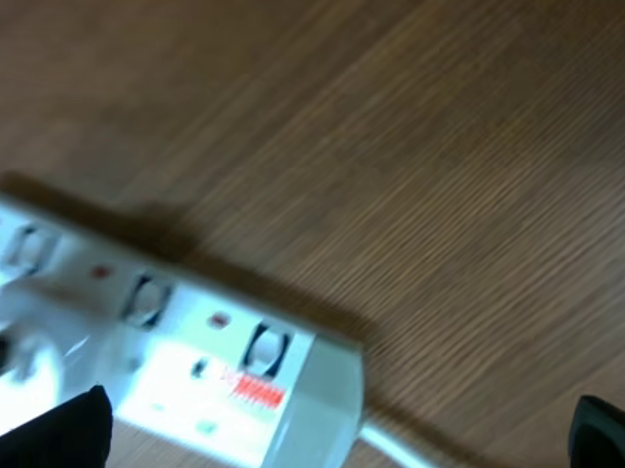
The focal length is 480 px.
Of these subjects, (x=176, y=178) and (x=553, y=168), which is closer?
(x=553, y=168)

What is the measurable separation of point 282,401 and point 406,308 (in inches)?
2.64

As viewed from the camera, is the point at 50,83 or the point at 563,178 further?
the point at 50,83

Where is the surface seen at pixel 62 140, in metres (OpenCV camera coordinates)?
(-0.113, -0.042, 0.223)

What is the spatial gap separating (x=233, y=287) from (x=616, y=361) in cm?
17.6

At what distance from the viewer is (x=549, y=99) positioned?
7.67 inches

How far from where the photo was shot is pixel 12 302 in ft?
0.577

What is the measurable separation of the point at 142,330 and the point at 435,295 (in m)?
0.126

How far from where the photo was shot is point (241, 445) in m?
0.203

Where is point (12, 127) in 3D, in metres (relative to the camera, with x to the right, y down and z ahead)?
(-0.136, -0.049, 0.225)

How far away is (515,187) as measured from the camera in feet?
0.659

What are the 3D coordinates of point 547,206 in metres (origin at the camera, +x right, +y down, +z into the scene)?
(0.101, -0.012, 0.200)

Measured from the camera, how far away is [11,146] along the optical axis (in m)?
0.227

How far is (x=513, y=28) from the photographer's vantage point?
193 mm

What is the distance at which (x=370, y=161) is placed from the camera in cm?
20.7

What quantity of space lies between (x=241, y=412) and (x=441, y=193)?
12.6cm

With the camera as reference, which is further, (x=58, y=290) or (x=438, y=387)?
(x=438, y=387)

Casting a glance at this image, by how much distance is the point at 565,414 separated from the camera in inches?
8.25

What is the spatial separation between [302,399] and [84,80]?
16.9cm

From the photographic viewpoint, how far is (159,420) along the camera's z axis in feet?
0.678

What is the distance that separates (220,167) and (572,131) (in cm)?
15.2
